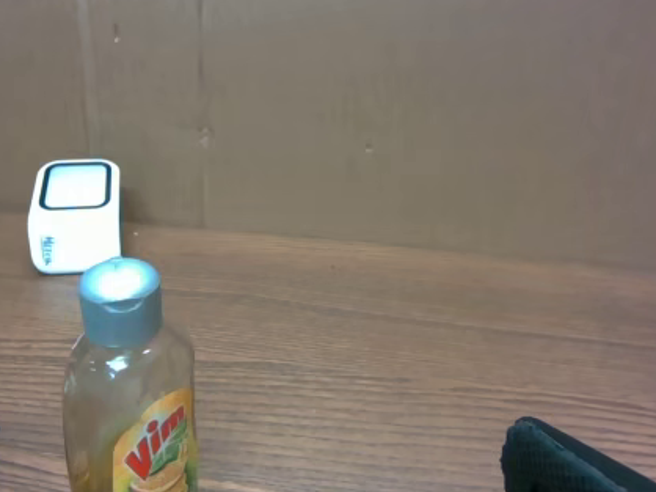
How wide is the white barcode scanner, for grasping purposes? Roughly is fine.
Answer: approx. 0.09 m
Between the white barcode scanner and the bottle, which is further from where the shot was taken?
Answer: the white barcode scanner
